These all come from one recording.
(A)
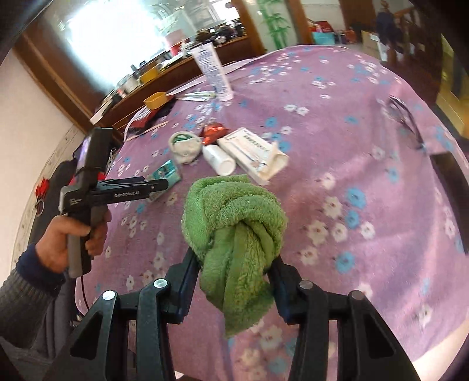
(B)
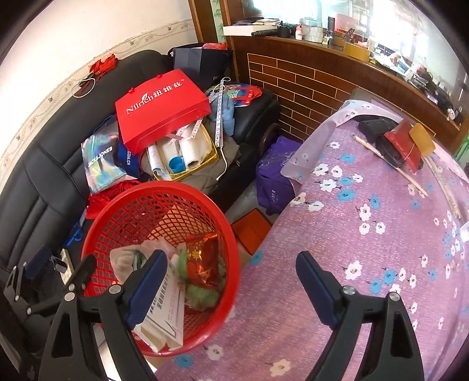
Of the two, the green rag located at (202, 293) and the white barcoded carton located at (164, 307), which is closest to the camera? the white barcoded carton
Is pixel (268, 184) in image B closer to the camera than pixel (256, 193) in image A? no
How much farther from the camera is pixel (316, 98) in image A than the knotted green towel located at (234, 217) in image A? ~18.6 cm
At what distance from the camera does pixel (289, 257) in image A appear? ~17.8 cm
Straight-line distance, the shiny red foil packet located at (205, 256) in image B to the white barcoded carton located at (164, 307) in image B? ~7.0 cm
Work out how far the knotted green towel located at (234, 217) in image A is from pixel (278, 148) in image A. ~19.3 cm
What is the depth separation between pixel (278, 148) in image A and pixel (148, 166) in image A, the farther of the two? ~12.8 cm
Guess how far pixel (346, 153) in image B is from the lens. ~24.1 cm
